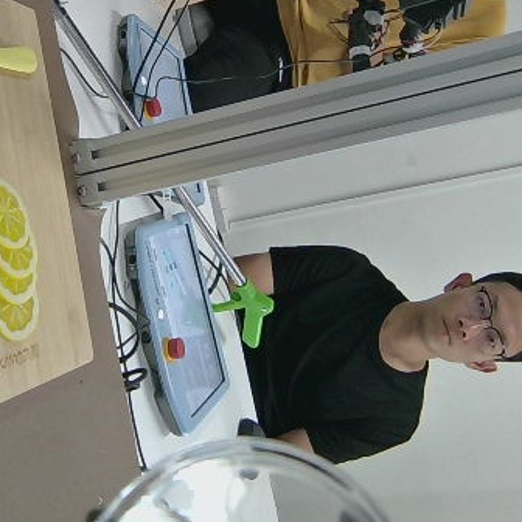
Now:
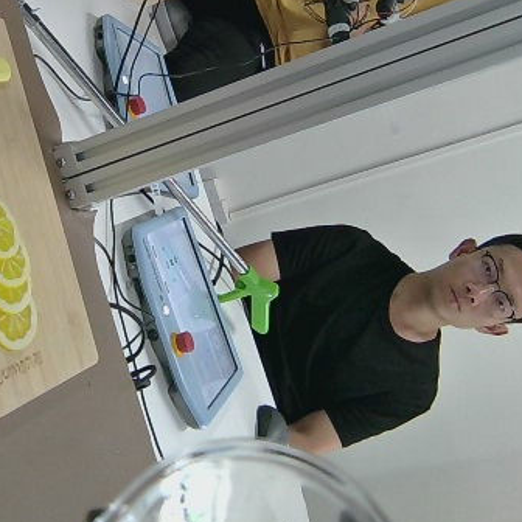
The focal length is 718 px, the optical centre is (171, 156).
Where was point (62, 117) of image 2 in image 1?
[80, 112]
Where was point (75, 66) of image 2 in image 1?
[96, 62]
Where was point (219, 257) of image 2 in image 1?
[218, 266]
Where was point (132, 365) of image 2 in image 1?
[123, 367]
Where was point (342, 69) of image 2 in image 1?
[361, 97]
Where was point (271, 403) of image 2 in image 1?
[252, 417]
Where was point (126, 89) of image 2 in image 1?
[144, 90]
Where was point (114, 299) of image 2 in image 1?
[111, 298]
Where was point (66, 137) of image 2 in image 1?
[82, 133]
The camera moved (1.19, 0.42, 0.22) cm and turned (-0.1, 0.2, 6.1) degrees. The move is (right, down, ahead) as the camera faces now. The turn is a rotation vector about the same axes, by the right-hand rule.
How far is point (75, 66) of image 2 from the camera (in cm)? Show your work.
Match in image 1: (96, 62)
Lens distortion: small
Without the rotation = (96, 62) rotated by (0.1, -0.2, -6.1) degrees = (84, 69)
Disparity in x = 84 − 75 = 9 px, too small to triangulate
Depth by eye ≈ 97.6 cm
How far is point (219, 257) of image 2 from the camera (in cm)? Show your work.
Match in image 1: (218, 266)
Lens distortion: small
Without the rotation = (218, 266) rotated by (0.1, -0.2, -6.1) degrees = (227, 259)
Disparity in x = 227 − 219 = 8 px, too small to triangulate
Depth by eye ≈ 130.3 cm
